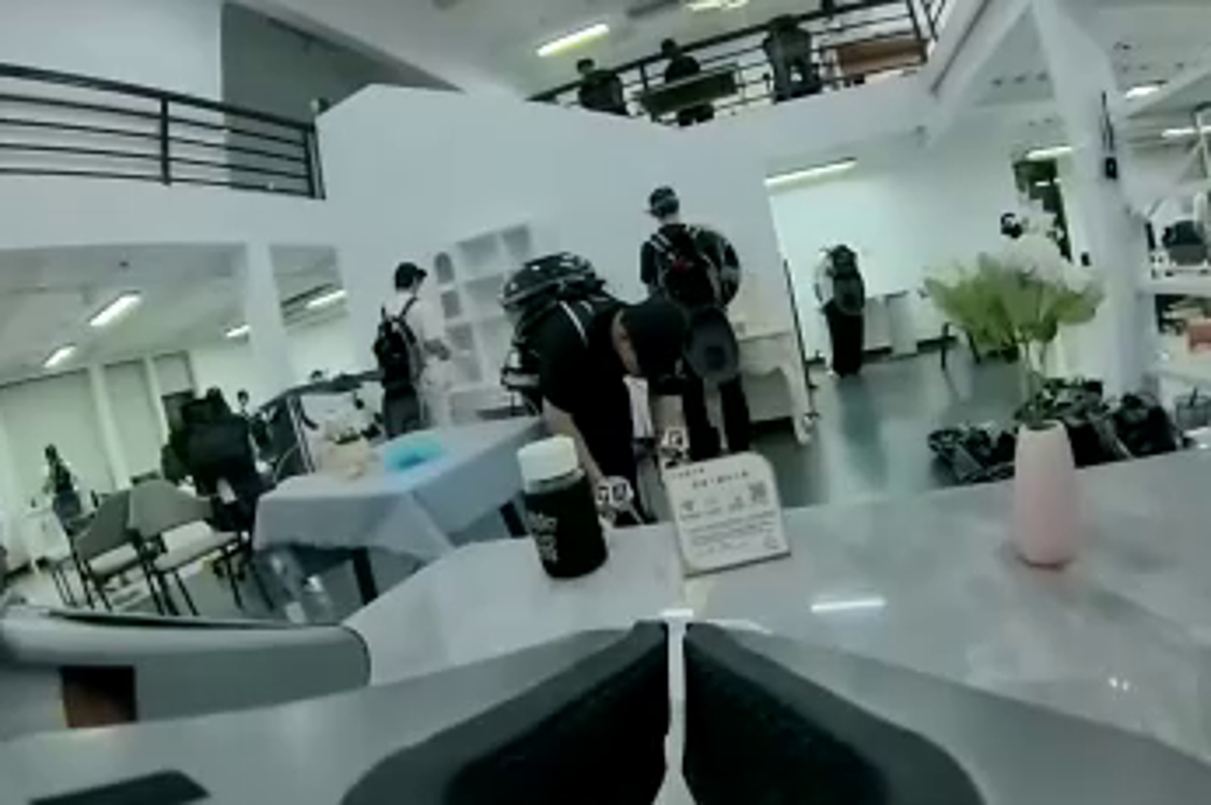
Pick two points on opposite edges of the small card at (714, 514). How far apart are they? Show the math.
True size ≈ 11.7 cm
Edges: (672, 523), (778, 501)
Apparent size = √((778 - 672)² + (523 - 501)²) = 108 px
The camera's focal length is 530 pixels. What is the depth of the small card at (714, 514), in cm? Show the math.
Depth = focal length × true size / apparent size = 530 × 11.7 / 108 = 57.4 cm
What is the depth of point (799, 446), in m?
3.291
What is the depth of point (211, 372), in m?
3.911
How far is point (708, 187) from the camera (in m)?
3.564
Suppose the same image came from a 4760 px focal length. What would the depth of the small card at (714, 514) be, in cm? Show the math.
Depth = focal length × true size / apparent size = 4760 × 11.7 / 108 = 515.7 cm
